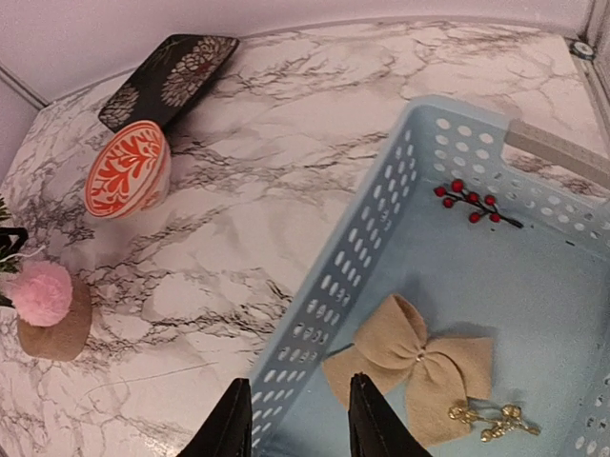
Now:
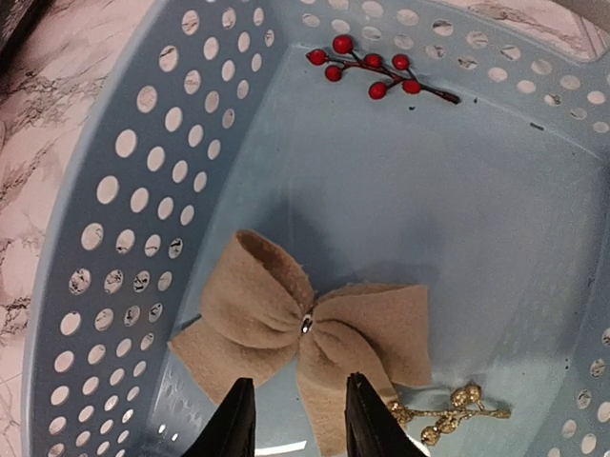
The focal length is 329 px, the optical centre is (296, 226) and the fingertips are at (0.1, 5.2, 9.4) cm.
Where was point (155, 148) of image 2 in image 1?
[354, 228]
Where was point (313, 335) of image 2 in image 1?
[424, 362]
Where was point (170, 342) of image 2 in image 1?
[322, 362]
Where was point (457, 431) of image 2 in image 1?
[504, 437]
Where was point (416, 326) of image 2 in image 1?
[484, 363]
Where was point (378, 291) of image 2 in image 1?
[465, 338]
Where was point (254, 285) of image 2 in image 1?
[397, 327]
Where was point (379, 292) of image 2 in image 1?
[466, 339]
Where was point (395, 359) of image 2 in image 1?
[469, 381]
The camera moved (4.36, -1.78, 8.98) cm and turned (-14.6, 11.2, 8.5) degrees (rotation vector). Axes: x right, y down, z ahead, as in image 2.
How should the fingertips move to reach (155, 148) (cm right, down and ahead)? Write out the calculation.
Match in image 1: (354, 228)
Lens distortion: too large to triangulate
Depth by eye: about 10.0 cm
Right of the camera: about -4.7 cm
Down from the camera: about -2.6 cm
Offset = (right, down, depth) - fingertips = (-4.7, -2.6, 10.0) - (0.1, 5.2, 9.4) = (-4.8, -7.8, 0.6) cm
Is that point where the fingertips would close? no
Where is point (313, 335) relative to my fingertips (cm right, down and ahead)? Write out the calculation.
Match in image 1: (424, 362)
Lens distortion: too large to triangulate
Depth by eye: about 12.4 cm
Right of the camera: about 0.7 cm
Down from the camera: about 4.3 cm
Offset = (right, down, depth) - fingertips = (0.7, 4.3, 12.4) - (0.1, 5.2, 9.4) = (0.6, -0.9, 3.0) cm
Is that point where the fingertips would close? no
